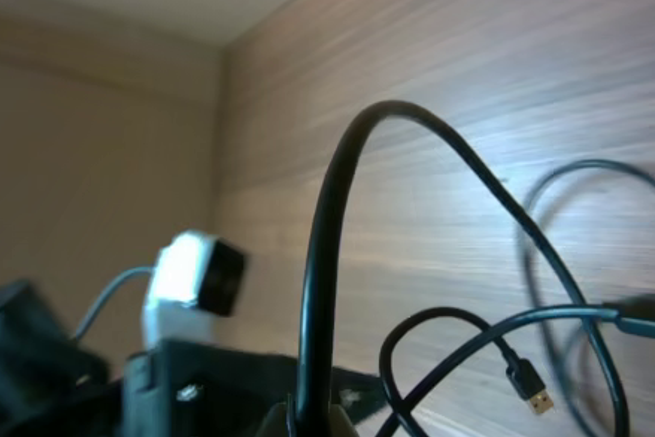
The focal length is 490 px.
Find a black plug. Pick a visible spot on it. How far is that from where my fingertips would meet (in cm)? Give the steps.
Where the fingertips would meet: pixel (309, 428), depth ≈ 9.5 cm
Black plug: pixel (525, 372), depth ≈ 38.1 cm
Ahead = object depth - fingertip depth = 38.1 - 9.5 = 28.6 cm
Right of the fingertips ≈ 17.1 cm
Down from the fingertips ≈ 6.1 cm
Total distance = √(ahead² + right² + down²) = √(28.6² + 17.1² + 6.1²) = 33.9 cm
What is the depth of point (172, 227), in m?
0.894
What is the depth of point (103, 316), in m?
0.839
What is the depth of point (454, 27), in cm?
47.2
